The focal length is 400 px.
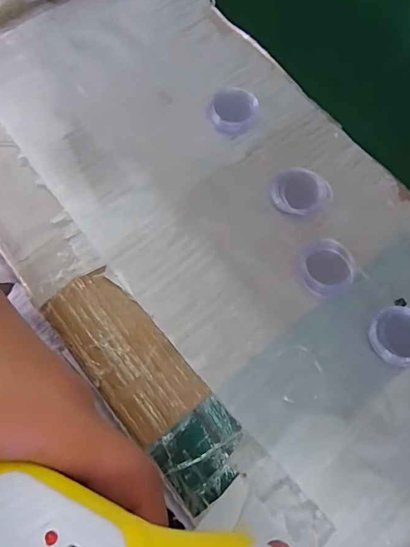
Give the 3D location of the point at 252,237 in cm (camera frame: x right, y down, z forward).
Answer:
(4.2, -3.2, 36.4)

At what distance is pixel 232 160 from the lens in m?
0.393

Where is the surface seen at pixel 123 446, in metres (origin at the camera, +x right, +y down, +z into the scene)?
(-0.027, 0.057, 0.130)

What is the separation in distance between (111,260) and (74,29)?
0.904ft

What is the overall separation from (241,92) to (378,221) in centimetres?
18.3

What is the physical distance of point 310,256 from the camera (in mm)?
348

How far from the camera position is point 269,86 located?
42.2 cm

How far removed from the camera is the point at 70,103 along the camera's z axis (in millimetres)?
404

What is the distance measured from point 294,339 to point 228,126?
21.6 centimetres

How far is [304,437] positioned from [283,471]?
29mm

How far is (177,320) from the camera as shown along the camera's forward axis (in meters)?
0.335

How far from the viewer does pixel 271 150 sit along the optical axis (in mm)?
395

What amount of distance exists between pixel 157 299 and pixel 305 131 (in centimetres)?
22.5

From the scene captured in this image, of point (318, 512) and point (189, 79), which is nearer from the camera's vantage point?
point (318, 512)

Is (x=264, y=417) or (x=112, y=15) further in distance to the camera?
(x=112, y=15)

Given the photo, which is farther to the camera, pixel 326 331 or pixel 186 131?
pixel 186 131

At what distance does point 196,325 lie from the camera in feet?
1.100

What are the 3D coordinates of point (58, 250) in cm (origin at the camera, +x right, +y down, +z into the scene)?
(-13.1, -1.9, 35.5)

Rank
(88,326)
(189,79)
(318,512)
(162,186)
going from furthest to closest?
(189,79) → (162,186) → (88,326) → (318,512)

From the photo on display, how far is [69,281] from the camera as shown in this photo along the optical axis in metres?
0.343

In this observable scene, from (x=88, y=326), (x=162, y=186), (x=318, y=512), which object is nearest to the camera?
(x=318, y=512)

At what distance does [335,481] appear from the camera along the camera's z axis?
0.967ft

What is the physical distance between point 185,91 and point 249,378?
0.971ft
